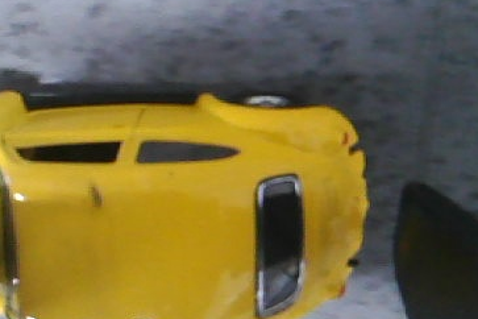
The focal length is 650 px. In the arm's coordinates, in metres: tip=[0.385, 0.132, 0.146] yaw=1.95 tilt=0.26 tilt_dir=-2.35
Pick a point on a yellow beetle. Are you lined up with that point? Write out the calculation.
Yellow beetle: at (166, 218)
Spot straight below the gripper: (200, 243)
Offset right in the image ≈ -0.005 m
Offset up in the image ≈ 0.006 m
Image right, in the arm's axes = (cos(yaw), sin(yaw)) = (cos(1.95), sin(1.95)) = (-0.370, 0.929)
Image up, in the arm's axes = (-sin(yaw), cos(yaw)) = (-0.929, -0.370)
Move = offset right × image right + offset up × image up = -0.005 × (-0.370, 0.929) + 0.006 × (-0.929, -0.370) = (-0.004, -0.007) m
Goal = tip + move = (0.385, 0.132) + (-0.004, -0.007) = (0.381, 0.125) m
Distance to move = √((-0.004)² + (-0.007)²) = 0.008 m
Lined up (within 0.02 m)? 0.008 < 0.02, so yes
